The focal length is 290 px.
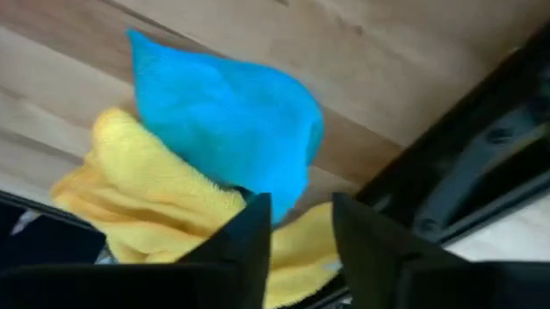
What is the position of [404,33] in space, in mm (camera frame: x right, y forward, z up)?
(62, 134, 57)

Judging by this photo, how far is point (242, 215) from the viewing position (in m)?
0.08

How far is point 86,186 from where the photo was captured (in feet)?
0.61

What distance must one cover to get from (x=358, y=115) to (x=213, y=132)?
0.281 ft

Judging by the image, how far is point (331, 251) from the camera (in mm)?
173

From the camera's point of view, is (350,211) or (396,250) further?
(350,211)

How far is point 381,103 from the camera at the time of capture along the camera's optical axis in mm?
158

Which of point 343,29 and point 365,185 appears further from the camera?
point 365,185

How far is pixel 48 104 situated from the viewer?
19.1 cm

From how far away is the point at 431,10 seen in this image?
12.6 cm

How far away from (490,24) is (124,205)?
0.724 ft

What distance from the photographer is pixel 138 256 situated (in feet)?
0.61

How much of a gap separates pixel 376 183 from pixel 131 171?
0.15 meters

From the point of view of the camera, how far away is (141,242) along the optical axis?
6.99 inches

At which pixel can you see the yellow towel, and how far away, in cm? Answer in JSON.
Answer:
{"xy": [160, 199], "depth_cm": 17.4}

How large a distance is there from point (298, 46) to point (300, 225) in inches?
4.25

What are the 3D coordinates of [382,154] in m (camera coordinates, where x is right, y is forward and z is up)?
(0.068, 0.179, 0.000)

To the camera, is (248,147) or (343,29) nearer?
(343,29)

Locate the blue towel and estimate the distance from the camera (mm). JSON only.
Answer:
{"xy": [230, 112], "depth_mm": 164}
